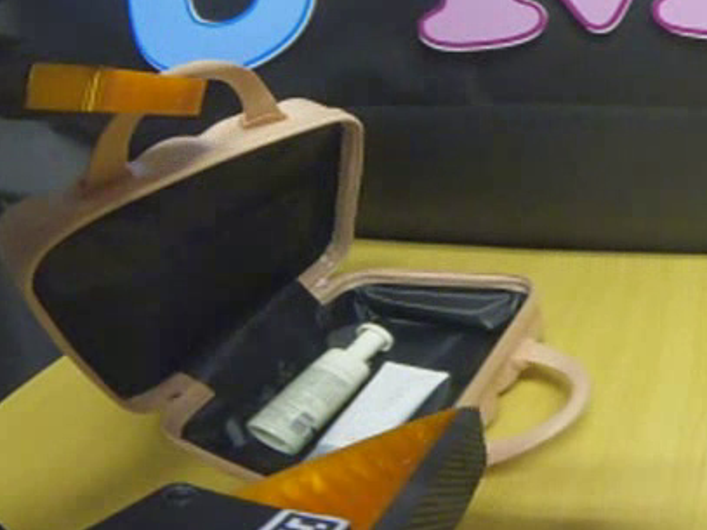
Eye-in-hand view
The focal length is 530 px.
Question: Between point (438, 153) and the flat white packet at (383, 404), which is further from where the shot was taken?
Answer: point (438, 153)

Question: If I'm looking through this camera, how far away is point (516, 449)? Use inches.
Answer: approximately 13.3 in

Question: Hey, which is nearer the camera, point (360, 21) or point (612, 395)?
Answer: point (612, 395)

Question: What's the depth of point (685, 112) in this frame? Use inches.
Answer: approximately 15.3 in

